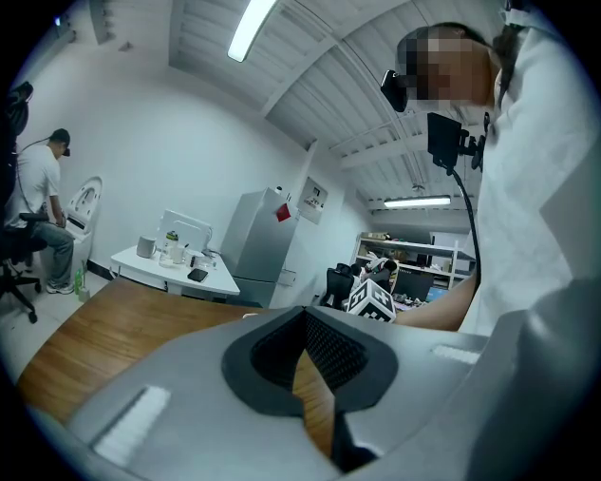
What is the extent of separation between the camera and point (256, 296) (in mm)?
1340

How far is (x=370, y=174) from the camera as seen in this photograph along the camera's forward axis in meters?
2.52

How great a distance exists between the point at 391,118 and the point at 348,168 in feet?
4.62

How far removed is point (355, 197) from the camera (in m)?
3.14

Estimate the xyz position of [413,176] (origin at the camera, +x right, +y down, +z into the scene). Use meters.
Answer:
(2.018, -1.143, 2.025)

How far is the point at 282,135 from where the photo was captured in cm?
189.1

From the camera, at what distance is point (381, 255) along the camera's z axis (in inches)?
128.94

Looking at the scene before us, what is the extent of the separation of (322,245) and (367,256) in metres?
1.41

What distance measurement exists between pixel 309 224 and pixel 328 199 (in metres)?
0.57

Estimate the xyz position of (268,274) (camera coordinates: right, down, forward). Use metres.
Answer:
(-0.324, 0.339, 1.397)

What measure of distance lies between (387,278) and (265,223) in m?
1.28

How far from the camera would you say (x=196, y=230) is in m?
0.78

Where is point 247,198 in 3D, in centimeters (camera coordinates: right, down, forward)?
(-57.0, -45.2, 144.7)

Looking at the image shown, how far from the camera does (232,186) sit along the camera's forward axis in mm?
1585

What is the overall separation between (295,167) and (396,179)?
1.94m

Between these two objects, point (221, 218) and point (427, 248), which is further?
point (427, 248)

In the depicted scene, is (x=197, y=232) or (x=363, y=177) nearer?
(x=197, y=232)

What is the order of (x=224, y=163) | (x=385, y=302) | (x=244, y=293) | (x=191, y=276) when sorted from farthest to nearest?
(x=224, y=163), (x=244, y=293), (x=191, y=276), (x=385, y=302)

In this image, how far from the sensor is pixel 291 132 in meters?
1.97

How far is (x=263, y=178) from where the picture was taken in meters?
1.80

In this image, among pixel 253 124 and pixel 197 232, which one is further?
pixel 253 124

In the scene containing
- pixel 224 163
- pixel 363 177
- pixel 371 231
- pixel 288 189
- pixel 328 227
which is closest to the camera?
pixel 224 163

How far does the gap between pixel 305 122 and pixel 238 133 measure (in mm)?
1021
